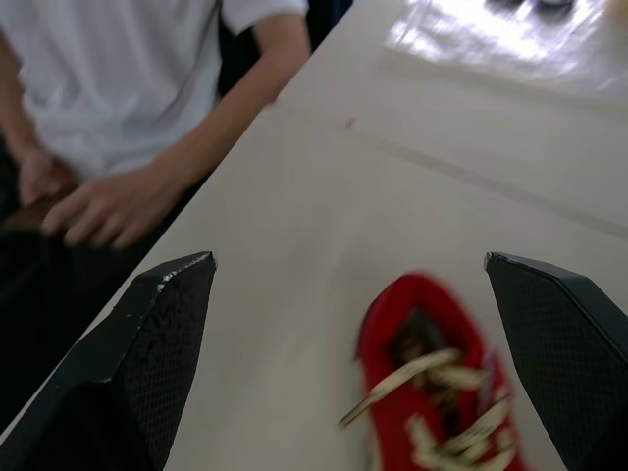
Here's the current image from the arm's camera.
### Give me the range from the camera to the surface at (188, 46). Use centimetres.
48.2 centimetres

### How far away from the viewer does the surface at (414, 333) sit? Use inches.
7.5 inches

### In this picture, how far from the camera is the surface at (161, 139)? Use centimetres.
51.9 centimetres

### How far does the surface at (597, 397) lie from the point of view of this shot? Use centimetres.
6.2 centimetres

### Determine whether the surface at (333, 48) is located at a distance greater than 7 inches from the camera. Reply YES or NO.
YES

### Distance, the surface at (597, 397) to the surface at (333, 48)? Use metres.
0.365 metres

